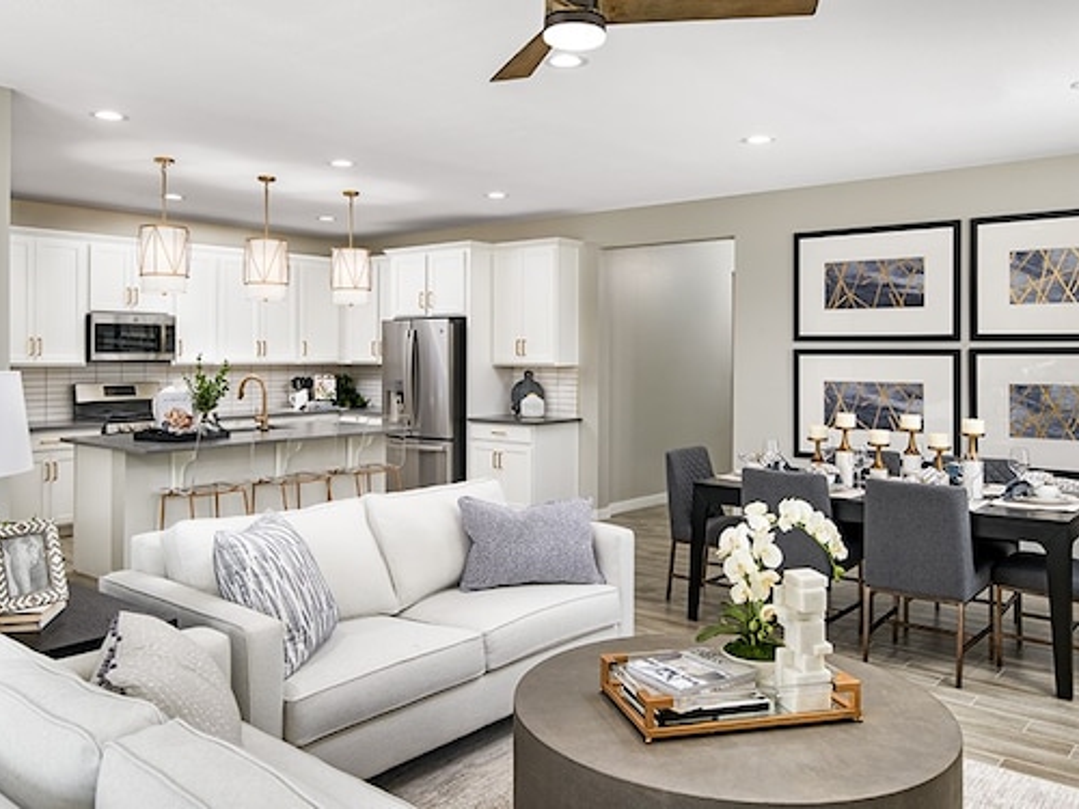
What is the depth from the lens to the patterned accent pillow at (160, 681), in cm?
183.3
